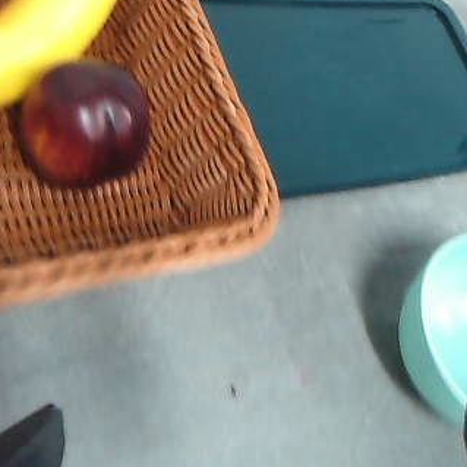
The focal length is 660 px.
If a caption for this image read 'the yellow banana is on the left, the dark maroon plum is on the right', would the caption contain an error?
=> no
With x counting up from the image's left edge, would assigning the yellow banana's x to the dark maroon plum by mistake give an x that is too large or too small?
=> too small
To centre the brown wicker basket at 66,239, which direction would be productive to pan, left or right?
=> left
